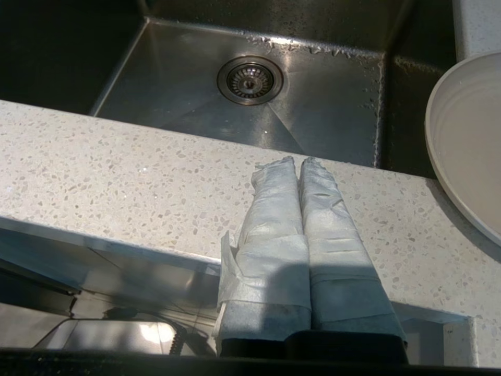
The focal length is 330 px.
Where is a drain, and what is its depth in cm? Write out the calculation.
Pixel: (248, 76)
Opposite edges: (217, 84), (282, 76)
Apparent size = sqrt((282 - 217)^2 + (84 - 76)^2) = 65 px
Actual size ≈ 11.6 cm
Distance = focal length * actual size / apparent size = 330 * 11.6 / 65 = 58.9 cm
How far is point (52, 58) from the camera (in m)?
0.46
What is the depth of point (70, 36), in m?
0.48
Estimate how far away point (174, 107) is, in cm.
56.9
